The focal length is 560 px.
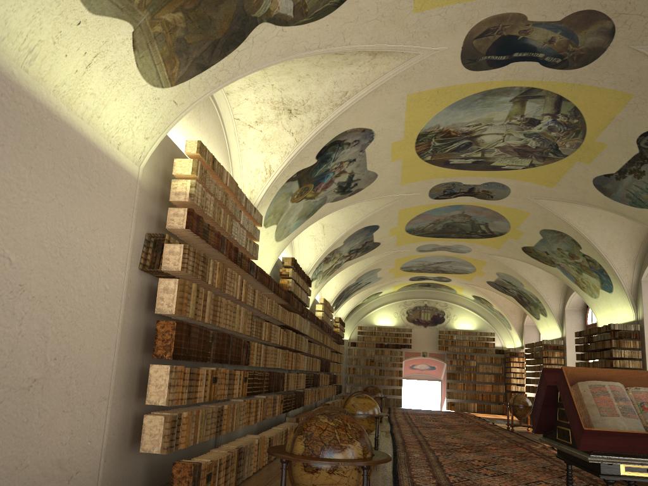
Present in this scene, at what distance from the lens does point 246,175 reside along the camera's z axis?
11.5 metres

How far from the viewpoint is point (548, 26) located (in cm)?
914

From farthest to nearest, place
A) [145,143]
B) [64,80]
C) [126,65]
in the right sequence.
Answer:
[145,143] → [126,65] → [64,80]

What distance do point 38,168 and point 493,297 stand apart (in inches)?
1200

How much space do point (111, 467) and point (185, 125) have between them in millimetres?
5054

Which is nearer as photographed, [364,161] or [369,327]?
[364,161]

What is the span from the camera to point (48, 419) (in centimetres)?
535

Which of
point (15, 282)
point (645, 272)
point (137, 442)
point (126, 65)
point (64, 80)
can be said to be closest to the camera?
point (15, 282)

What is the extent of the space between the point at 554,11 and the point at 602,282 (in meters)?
13.1

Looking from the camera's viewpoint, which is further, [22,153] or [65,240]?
[65,240]

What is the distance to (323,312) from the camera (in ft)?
74.8

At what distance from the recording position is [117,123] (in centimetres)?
636

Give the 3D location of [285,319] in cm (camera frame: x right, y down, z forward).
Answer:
(-98, 167, 1438)

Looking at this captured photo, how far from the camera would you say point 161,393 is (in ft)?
22.8

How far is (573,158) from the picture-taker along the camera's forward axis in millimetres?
13667

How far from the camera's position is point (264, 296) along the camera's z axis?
468 inches

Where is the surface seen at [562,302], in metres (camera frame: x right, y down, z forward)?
(10.90, 2.22, 25.59)

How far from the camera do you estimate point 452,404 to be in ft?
110

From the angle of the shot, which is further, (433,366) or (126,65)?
(433,366)

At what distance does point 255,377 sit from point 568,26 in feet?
27.6

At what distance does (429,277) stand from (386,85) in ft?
74.6

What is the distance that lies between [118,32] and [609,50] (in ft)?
26.3

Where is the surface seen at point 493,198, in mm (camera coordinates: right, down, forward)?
(5342, -1756, 17641)
